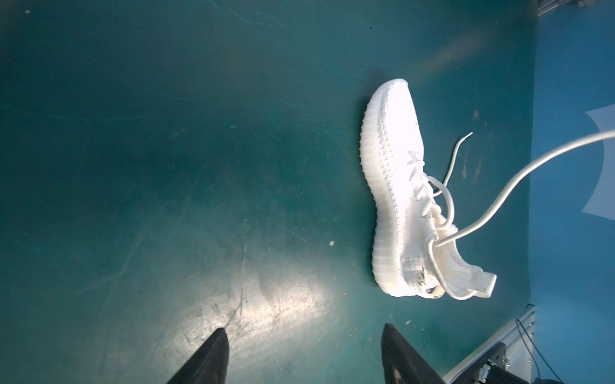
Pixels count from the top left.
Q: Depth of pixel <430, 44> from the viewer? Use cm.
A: 31.4
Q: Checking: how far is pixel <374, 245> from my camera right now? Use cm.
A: 26.6
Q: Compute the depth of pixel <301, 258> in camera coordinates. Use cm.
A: 22.6
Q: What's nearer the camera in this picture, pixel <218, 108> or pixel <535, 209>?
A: pixel <218, 108>
